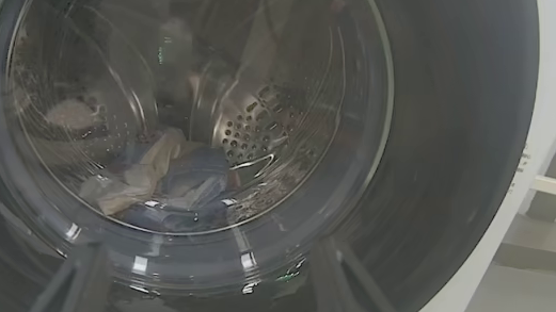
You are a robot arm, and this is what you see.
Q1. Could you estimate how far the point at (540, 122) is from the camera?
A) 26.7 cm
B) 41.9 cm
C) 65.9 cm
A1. B)

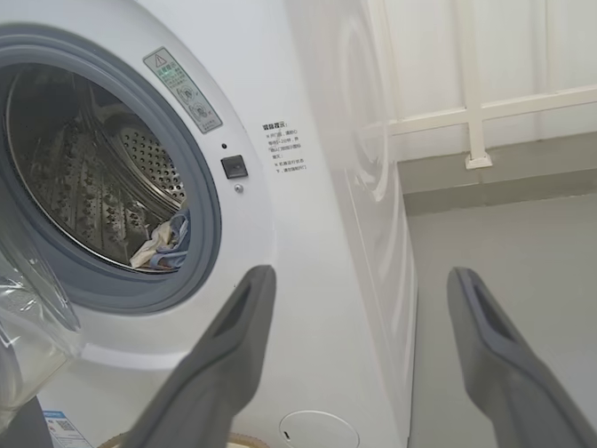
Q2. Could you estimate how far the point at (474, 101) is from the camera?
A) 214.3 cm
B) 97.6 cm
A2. B)

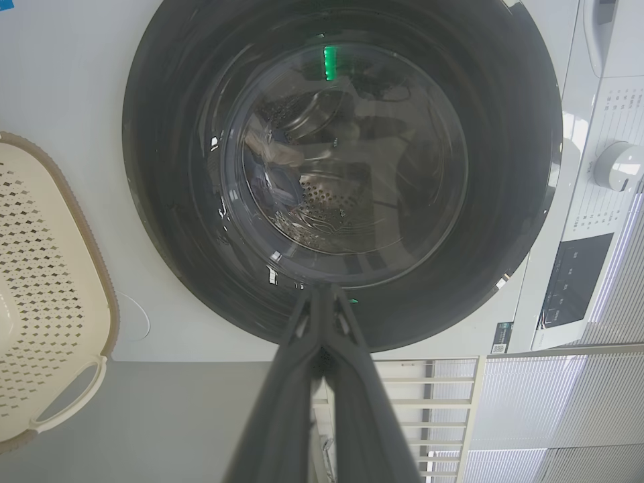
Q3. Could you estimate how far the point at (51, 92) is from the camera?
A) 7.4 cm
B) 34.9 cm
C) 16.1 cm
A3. B)

